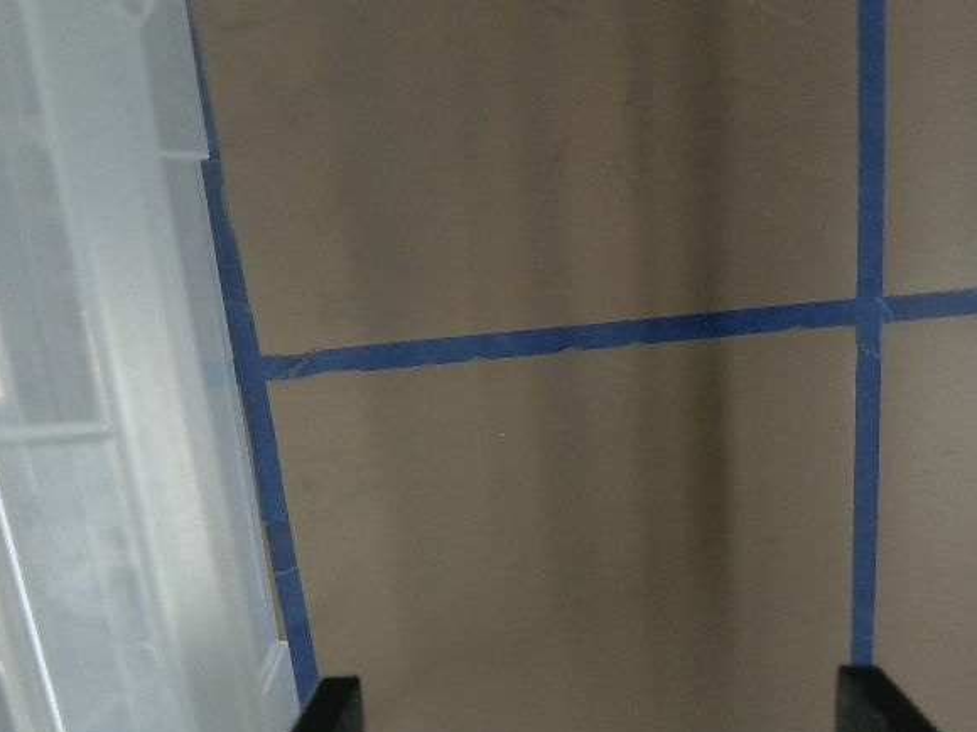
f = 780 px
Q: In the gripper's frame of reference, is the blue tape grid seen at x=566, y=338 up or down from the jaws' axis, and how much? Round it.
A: Up by 3 inches.
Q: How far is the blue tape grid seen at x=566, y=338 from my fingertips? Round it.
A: ~6 inches.
